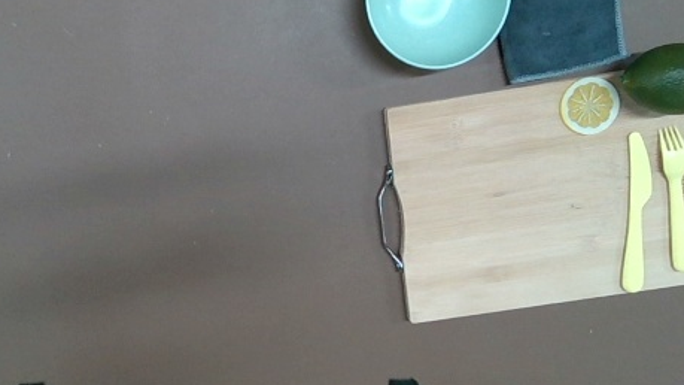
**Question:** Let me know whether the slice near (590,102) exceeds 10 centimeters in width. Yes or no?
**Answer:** no

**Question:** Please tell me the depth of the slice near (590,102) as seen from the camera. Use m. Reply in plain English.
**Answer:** In this image, the depth of the slice near (590,102) is roughly 0.578 meters.

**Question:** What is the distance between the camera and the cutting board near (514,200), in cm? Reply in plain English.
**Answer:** The estimated depth of the cutting board near (514,200) from the camera is 60.1 centimeters.

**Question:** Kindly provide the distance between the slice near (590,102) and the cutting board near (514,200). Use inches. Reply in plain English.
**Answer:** The distance from the slice near (590,102) to the cutting board near (514,200) is 4.8 inches.

